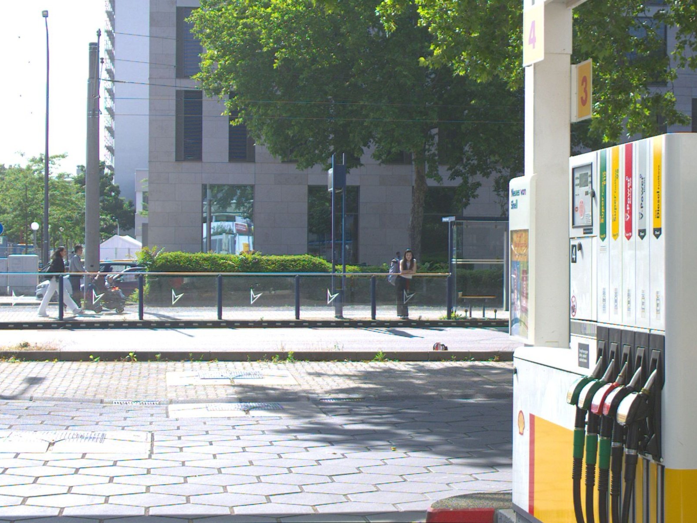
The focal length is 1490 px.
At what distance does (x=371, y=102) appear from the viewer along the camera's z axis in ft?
183

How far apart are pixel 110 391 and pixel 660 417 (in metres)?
12.3

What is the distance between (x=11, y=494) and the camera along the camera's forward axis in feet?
31.2

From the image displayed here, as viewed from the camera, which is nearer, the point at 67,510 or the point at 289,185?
the point at 67,510

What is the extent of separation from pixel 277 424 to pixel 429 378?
4.84 m

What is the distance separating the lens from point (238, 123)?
70.7m

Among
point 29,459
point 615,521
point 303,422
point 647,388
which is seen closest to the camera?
point 647,388

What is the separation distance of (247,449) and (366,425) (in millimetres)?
2199

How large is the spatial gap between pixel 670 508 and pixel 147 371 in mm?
14099

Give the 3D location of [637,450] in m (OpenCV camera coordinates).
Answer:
(1.06, 0.69, 5.47)

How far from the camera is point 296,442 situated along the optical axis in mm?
12624

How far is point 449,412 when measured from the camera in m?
15.2

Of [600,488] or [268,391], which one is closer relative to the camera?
[600,488]

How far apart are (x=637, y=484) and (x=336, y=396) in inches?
448

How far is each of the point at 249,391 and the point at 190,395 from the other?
2.50ft

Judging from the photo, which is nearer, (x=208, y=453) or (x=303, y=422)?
(x=208, y=453)

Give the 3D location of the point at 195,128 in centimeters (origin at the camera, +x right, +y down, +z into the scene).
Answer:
(-724, -624, 7063)

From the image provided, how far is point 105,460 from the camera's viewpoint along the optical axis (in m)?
11.2

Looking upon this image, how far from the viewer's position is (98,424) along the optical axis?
45.9 ft

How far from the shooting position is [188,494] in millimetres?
9546

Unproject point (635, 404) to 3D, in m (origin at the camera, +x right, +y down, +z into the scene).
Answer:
(1.05, 0.52, 5.49)

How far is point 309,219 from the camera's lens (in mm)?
70999

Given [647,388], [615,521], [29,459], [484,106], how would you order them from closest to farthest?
[647,388] < [615,521] < [29,459] < [484,106]
